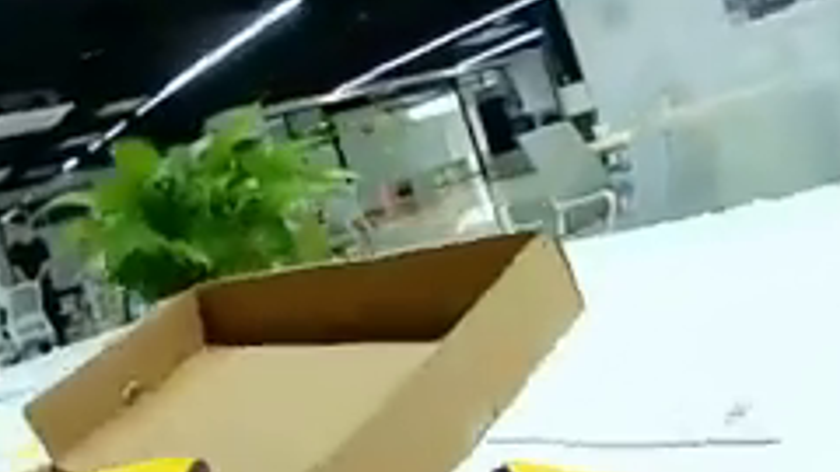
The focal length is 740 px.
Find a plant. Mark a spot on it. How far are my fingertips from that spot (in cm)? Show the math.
Where the fingertips would meet: pixel (383, 437), depth ≈ 12.8 cm
Plant: pixel (218, 208), depth ≈ 86.4 cm
Ahead = object depth - fingertip depth = 86.4 - 12.8 = 73.6 cm
Right of the fingertips ≈ -13.3 cm
Down from the fingertips ≈ 2.8 cm
Distance = √(ahead² + right² + down²) = √(73.6² + (-13.3)² + 2.8²) = 74.8 cm
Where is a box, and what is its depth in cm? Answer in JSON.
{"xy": [337, 386], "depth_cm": 35.2}
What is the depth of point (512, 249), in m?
0.305
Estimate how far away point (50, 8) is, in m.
4.266
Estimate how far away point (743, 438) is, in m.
0.332
